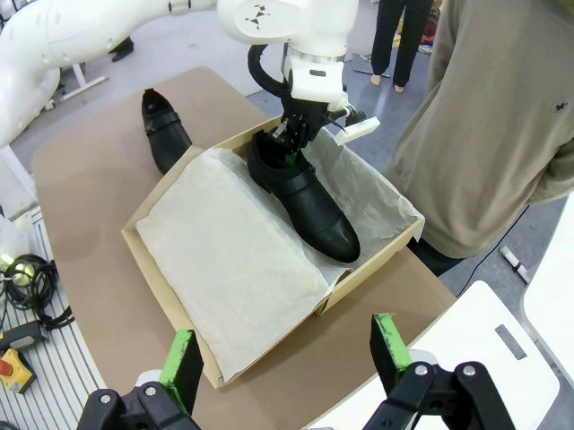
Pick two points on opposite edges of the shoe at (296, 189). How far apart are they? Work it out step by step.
Actual size: about 26.7 cm
Opposite edges: (253, 137), (355, 260)
Size in pixels = sqrt((355 - 253)^2 + (260 - 137)^2) = 160 px
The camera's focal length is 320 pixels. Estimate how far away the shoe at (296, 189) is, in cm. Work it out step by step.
Depth = focal length * actual size / size in pixels = 320 * 26.7 / 160 = 53.4 cm
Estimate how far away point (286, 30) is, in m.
0.32
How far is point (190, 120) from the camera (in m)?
0.77
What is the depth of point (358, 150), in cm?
204.6
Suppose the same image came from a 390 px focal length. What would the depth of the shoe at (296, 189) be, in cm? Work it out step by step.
Depth = focal length * actual size / size in pixels = 390 * 26.7 / 160 = 65.1 cm
